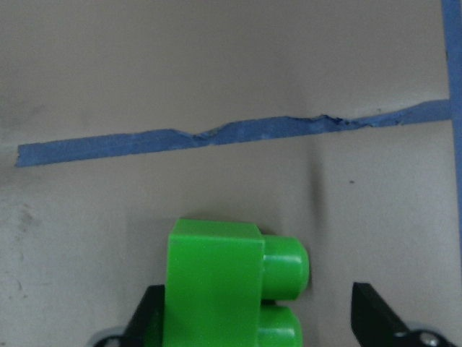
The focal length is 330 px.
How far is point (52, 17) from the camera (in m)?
0.151
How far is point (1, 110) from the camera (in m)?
0.153
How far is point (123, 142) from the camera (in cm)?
15.6
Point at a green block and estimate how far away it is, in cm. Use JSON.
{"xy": [225, 267], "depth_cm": 12.9}
